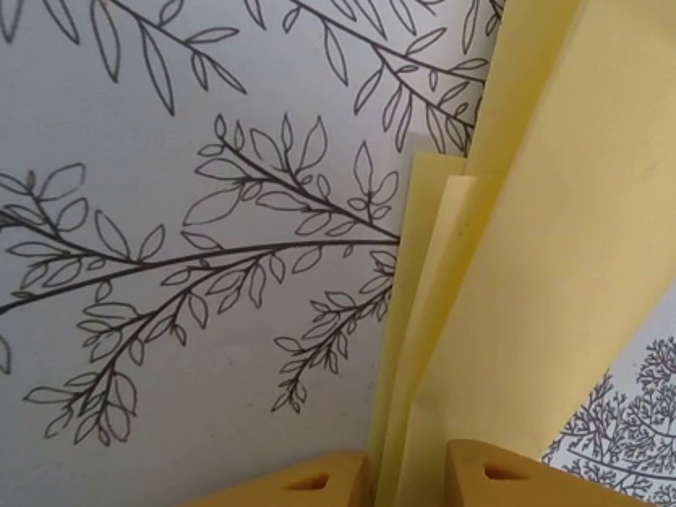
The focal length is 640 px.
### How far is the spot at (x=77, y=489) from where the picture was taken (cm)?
7.6

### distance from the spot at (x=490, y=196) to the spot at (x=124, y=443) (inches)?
2.2

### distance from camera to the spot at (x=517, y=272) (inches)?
3.5

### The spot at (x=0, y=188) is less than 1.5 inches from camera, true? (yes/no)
No.

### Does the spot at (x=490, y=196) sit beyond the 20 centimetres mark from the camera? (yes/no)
No.

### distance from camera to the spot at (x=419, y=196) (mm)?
87

